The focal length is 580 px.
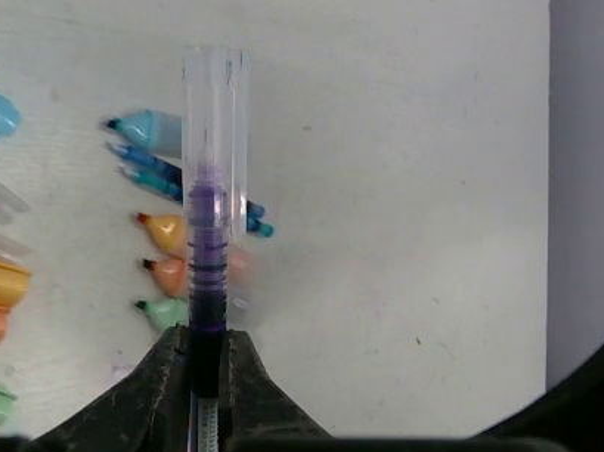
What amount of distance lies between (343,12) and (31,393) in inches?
14.22

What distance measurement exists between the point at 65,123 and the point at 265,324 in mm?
196

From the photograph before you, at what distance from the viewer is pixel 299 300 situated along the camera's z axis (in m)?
0.442

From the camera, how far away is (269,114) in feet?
1.379

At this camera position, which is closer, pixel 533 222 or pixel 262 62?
pixel 262 62

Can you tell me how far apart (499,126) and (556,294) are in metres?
0.264

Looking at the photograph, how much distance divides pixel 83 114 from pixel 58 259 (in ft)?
0.271

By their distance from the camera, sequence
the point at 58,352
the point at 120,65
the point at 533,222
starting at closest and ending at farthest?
1. the point at 58,352
2. the point at 120,65
3. the point at 533,222

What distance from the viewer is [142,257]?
1.135 feet

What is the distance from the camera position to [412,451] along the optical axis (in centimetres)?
3.4

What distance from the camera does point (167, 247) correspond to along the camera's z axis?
34.7 cm

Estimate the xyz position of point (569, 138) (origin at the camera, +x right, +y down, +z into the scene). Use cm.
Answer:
(32.7, -10.6, 76.9)

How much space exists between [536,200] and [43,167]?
59.0cm

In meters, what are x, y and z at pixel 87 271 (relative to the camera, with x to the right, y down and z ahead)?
(-0.122, 0.025, 0.320)

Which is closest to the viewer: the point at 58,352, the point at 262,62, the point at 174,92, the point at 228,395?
the point at 228,395

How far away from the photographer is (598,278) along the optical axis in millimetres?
756

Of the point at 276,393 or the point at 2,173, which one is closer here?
the point at 276,393

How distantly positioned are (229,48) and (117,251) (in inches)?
6.23

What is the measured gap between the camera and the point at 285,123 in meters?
0.432

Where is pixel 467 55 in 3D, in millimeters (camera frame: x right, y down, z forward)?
(160, -166, 608)

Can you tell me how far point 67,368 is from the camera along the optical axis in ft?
1.016

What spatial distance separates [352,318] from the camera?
487mm

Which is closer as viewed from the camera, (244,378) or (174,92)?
(244,378)
